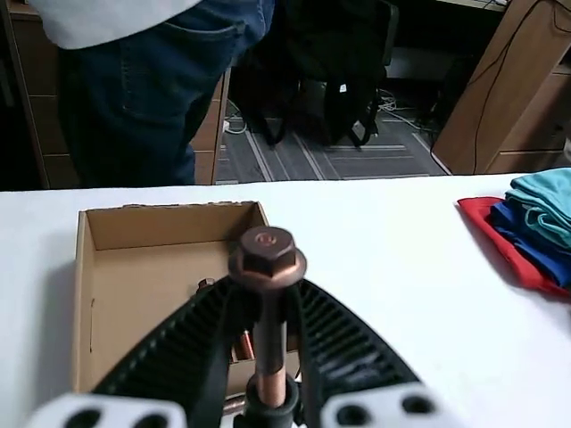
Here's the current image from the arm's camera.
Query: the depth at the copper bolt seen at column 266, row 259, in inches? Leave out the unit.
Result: 4.5
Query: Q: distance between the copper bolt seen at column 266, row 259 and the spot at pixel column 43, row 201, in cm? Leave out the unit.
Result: 37.8
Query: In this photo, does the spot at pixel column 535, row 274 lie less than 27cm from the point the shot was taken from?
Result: No
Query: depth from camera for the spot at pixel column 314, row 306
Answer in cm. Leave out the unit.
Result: 11.2
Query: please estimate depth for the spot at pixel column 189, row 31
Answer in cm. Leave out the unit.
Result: 48.3
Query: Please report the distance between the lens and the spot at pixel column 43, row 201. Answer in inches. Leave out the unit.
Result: 16.0
